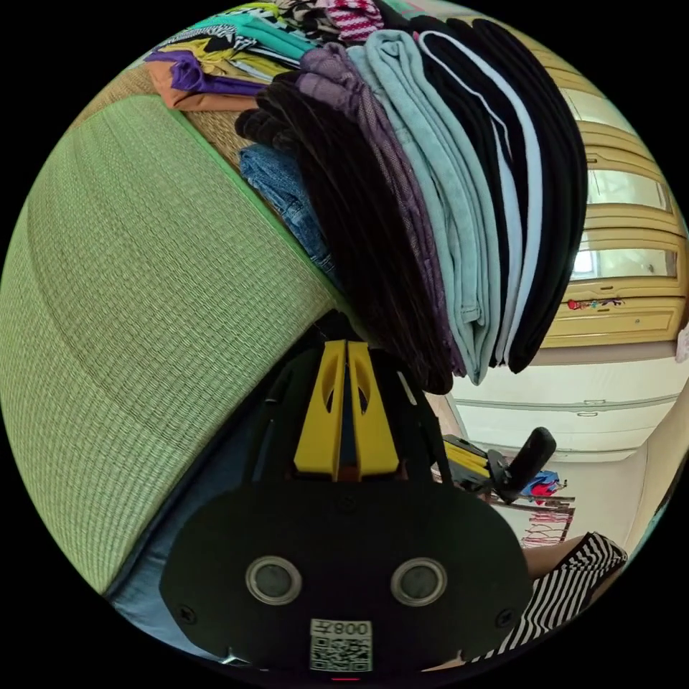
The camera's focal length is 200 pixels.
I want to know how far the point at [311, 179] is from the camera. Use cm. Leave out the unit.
16.4
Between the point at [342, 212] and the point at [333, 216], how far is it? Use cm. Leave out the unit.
1.1
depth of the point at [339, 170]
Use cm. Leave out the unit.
15.2
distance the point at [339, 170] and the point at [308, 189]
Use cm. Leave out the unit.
3.9
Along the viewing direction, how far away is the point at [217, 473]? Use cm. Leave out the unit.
16.9
